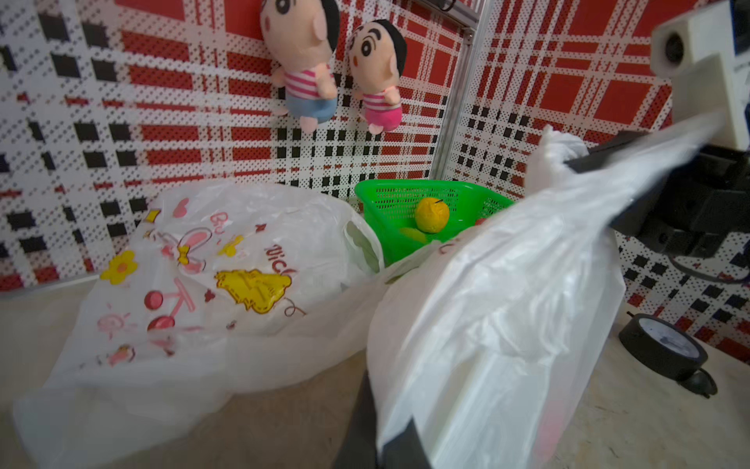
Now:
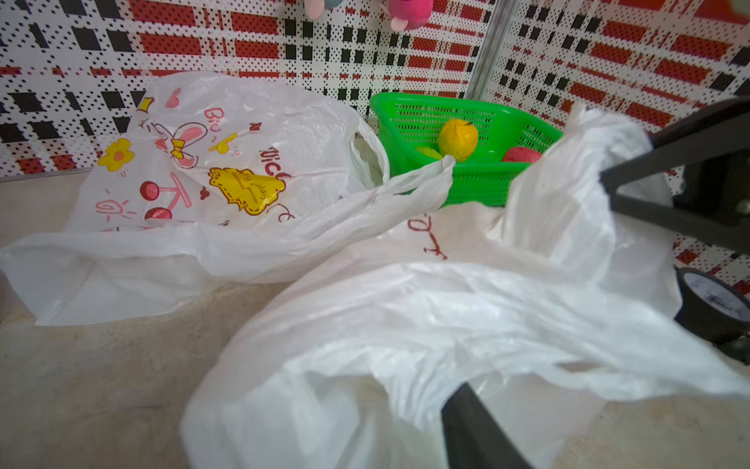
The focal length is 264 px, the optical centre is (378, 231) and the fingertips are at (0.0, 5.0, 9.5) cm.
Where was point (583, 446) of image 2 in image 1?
out of view
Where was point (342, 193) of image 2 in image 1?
[343, 281]
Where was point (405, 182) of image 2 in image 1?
[402, 266]
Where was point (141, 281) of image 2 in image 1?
[159, 406]
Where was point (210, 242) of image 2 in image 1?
[239, 355]
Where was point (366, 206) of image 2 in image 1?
[372, 294]
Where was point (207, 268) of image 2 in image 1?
[236, 383]
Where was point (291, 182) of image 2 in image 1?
[296, 276]
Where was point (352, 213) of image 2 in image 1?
[361, 303]
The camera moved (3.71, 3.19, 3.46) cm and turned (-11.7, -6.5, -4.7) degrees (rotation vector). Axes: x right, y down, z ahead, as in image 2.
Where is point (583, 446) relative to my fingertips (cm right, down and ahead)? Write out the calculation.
Match in image 1: out of view, so can't triangulate
Depth by eye: about 21.9 cm
Right of the camera: about 17.1 cm
Down from the camera: about 16.8 cm
Offset = (right, down, depth) - fingertips = (17.1, 16.8, 21.9) - (0.0, 5.0, 9.5) = (17.1, 11.8, 12.4) cm
Between the fingers? no
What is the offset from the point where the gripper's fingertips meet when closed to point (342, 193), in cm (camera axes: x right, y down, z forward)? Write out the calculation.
Match in image 1: (343, 281)
Lens distortion: small, but non-square pixels can throw off triangulation
Depth by eye: about 33.9 cm
Right of the camera: about -4.6 cm
Down from the camera: about -4.6 cm
Offset = (right, down, depth) - fingertips = (-4.6, -4.6, 33.9) - (0.0, 5.0, 9.5) = (-4.6, -9.6, 24.4) cm
Between the fingers? no
